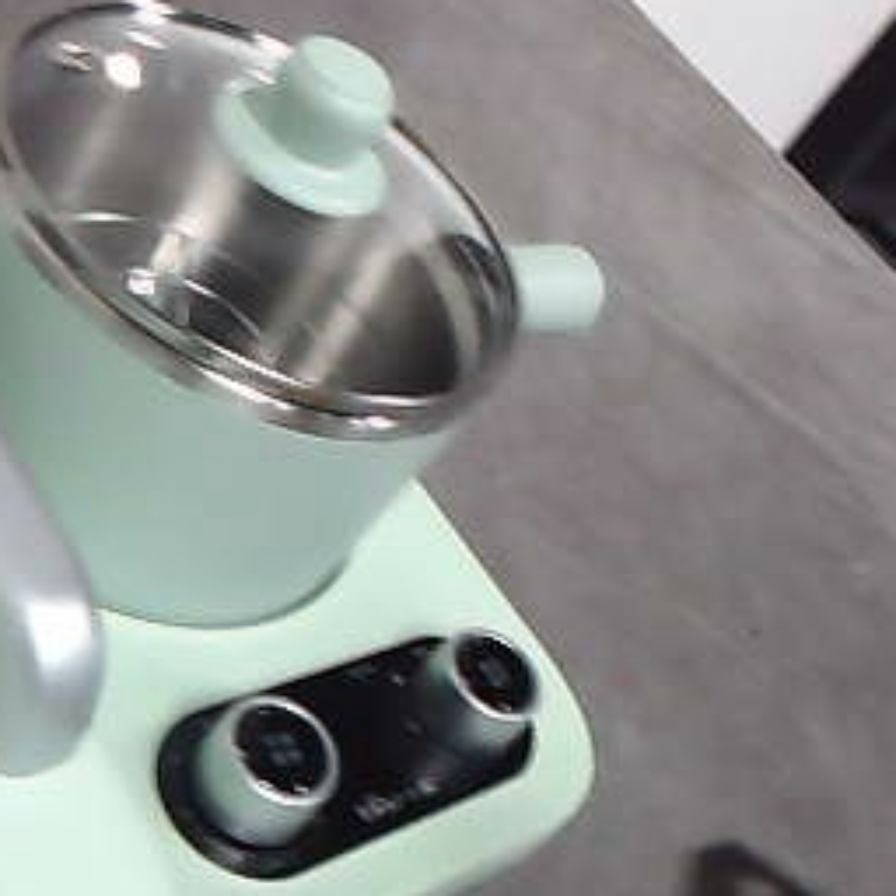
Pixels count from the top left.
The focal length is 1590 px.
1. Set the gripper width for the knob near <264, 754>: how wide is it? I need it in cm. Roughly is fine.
Approximately 4cm
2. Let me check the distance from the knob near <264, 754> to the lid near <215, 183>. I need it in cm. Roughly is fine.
Approximately 15cm
